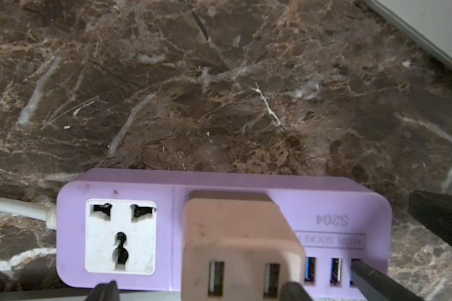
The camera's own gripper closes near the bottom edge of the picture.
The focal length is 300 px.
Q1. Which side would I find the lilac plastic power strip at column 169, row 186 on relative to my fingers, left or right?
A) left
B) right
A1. A)

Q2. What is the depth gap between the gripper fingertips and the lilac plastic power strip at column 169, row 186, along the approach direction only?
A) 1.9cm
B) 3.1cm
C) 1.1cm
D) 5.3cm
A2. D)

